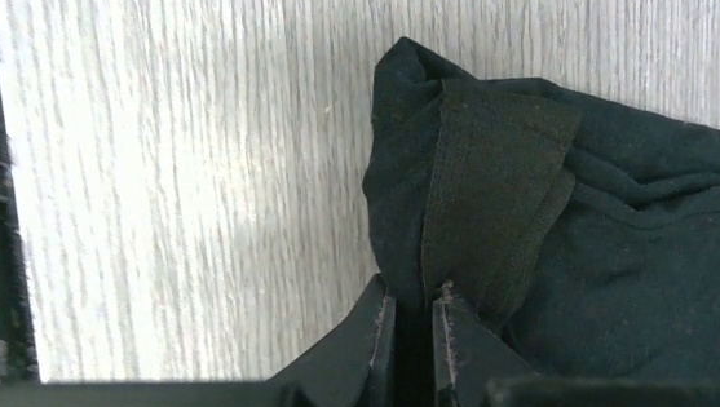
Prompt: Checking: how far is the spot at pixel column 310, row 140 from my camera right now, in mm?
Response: 163

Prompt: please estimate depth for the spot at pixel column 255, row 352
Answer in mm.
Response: 168

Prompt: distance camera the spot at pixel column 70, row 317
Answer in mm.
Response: 163

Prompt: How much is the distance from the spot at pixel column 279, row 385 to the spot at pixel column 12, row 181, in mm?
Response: 148

